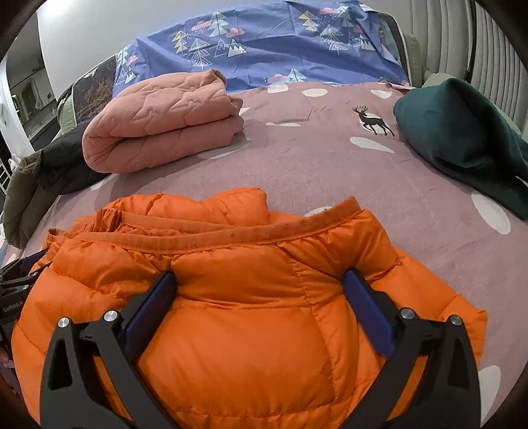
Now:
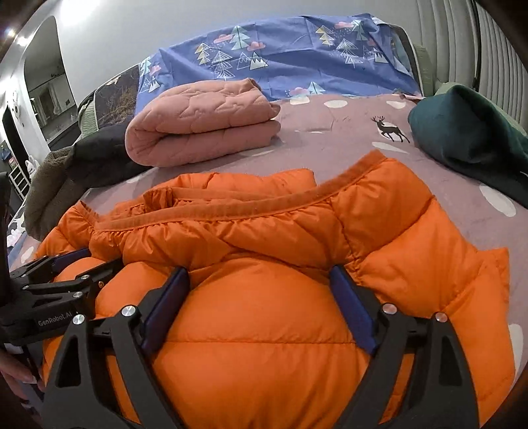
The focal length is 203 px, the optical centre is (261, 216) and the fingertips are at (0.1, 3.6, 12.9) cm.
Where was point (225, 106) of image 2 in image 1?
[180, 104]
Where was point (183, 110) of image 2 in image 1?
[136, 111]
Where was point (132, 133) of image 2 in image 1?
[87, 141]
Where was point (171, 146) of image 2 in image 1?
[127, 150]
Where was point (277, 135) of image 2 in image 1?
[243, 132]
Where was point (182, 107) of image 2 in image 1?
[136, 108]
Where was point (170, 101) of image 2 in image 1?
[125, 102]
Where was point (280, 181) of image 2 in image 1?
[223, 207]
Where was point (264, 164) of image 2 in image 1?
[220, 170]
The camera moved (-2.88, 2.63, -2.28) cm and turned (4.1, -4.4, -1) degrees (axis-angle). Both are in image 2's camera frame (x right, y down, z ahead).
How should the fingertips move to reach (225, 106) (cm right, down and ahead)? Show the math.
Match in image 1: (180, 104)
Lens distortion: too large to triangulate
Depth ≈ 23.3 cm
Right of the camera ≈ -4.7 cm
Down from the camera ≈ -14.3 cm
Offset = (right, down, depth) − fingertips = (-4.7, -14.3, 23.3) − (0.1, 3.6, 12.9) = (-4.8, -17.9, 10.4) cm
Between the fingers? no
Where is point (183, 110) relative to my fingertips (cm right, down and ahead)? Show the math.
Match in image 1: (136, 111)
Lens distortion: too large to triangulate
Depth ≈ 22.7 cm
Right of the camera ≈ -10.4 cm
Down from the camera ≈ -14.0 cm
Offset = (right, down, depth) − fingertips = (-10.4, -14.0, 22.7) − (0.1, 3.6, 12.9) = (-10.5, -17.6, 9.8) cm
Between the fingers? no
